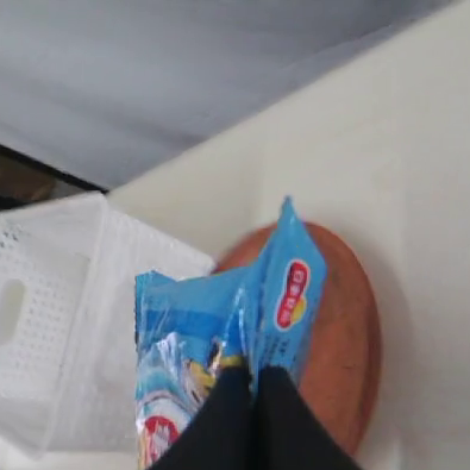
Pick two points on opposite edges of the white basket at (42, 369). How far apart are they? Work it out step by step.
Real size ~ 14.1 cm
Edge pixels: (15, 444), (116, 210)
Apparent size = sqrt((116 - 15)**2 + (444 - 210)**2) = 255 px
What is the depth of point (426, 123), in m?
0.281
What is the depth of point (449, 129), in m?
0.270
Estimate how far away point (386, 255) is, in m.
0.280
